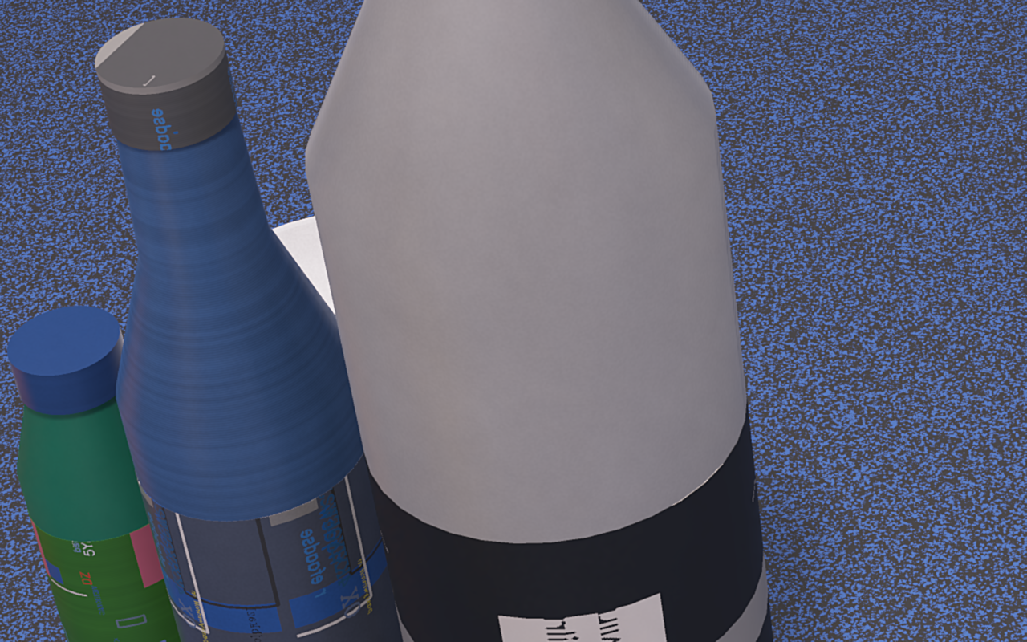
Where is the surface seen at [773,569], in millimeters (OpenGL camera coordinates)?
(75, -72, -859)

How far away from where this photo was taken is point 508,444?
0.628m

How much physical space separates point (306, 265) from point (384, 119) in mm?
347

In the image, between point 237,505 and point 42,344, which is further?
point 42,344

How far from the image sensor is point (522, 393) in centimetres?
61.9

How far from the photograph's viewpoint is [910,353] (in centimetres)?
93.0

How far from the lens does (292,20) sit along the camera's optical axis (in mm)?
1146

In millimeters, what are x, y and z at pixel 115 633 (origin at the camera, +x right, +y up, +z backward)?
(-108, -85, -810)

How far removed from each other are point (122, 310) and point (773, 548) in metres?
0.260

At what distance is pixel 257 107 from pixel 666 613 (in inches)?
18.77

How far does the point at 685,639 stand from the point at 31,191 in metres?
0.470

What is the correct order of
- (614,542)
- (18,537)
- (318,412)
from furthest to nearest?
(18,537) > (318,412) > (614,542)

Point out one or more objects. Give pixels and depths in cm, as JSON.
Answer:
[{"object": "bottle", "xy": [86, 481], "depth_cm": 78.1}]

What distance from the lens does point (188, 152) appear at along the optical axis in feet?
2.237

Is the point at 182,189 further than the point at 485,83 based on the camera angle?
Yes

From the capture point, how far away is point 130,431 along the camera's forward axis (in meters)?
0.727

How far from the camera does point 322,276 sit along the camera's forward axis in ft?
3.110

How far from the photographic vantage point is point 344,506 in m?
0.738
